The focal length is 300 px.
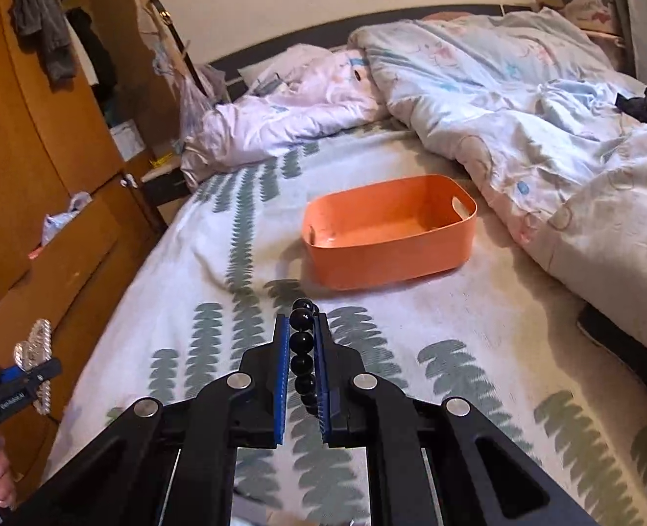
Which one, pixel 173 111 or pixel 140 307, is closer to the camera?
pixel 140 307

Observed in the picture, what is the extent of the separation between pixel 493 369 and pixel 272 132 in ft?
2.648

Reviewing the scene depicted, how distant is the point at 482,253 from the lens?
33.3cm

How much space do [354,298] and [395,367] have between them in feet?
0.371

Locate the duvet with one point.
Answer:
(550, 129)

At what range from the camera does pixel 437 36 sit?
32.19 inches

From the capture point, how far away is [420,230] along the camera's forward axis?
412 millimetres

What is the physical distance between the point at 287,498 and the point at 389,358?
0.150 m

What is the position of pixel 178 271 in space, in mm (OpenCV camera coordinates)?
(-262, 17, 506)

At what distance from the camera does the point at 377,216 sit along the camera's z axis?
1.402 feet

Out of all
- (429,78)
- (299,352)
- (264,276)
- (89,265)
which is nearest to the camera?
(299,352)

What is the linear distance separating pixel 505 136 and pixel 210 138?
0.828 metres

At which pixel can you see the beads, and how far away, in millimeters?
(303, 359), 121 millimeters

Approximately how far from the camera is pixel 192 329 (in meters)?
0.388

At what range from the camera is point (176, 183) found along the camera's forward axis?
143.7cm

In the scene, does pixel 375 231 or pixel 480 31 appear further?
pixel 480 31

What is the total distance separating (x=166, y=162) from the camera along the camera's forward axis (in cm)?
149.2

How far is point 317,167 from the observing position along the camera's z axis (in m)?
0.709

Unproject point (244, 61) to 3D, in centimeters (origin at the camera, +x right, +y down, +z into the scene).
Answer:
(-40.0, -105.2, 129.9)
